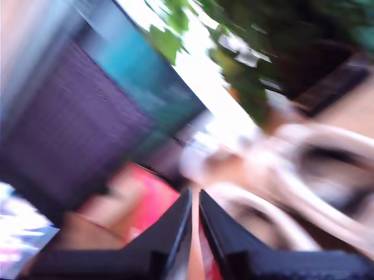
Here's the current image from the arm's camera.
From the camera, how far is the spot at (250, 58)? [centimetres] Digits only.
42.6
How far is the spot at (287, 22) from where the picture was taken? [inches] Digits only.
15.6
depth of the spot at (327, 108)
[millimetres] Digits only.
410
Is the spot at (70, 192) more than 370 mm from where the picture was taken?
yes
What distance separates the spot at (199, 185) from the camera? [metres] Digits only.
0.518
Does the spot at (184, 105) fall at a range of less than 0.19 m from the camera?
no
